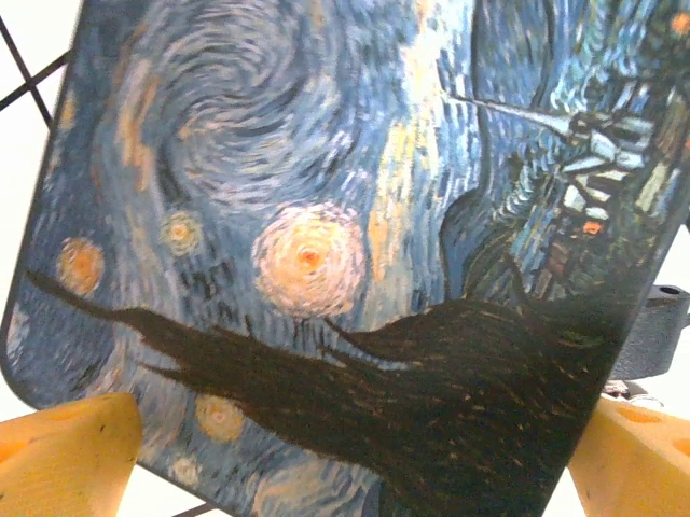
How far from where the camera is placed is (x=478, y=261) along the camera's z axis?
0.257 feet

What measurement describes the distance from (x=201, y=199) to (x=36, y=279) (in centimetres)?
4.7

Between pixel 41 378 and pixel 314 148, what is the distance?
0.09 m

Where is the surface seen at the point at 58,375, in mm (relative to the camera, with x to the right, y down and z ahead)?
(-67, 27, 100)

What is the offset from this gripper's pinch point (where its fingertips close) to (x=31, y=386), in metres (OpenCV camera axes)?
(-0.077, -0.004, 0.009)

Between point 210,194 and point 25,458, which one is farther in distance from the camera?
point 210,194

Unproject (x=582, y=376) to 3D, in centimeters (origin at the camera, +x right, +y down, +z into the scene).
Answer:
(4.4, 2.1, 7.8)

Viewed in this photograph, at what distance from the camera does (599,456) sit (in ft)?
0.27

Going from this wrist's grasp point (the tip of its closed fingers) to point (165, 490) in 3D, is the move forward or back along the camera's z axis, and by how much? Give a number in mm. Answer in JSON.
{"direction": "forward", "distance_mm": 93}

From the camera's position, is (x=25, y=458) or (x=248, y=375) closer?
(x=25, y=458)

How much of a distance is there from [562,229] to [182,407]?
0.279ft

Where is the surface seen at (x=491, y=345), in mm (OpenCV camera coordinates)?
(28, 16, 80)

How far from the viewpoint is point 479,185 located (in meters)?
0.08

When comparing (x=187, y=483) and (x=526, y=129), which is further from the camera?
(x=187, y=483)

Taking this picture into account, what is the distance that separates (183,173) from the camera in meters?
0.09

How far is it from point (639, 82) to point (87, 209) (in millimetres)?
110

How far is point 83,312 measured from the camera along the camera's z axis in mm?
96

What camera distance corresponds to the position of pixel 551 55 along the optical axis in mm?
72

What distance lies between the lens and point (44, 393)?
0.10 meters

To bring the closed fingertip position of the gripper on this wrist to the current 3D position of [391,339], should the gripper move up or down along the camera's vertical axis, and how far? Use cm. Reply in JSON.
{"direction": "up", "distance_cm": 1.9}

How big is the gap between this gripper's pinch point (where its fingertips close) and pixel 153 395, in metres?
0.04

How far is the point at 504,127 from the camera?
75 millimetres

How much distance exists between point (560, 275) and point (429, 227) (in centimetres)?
2.5

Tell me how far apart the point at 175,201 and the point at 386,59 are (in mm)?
50

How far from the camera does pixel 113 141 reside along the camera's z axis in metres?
0.09
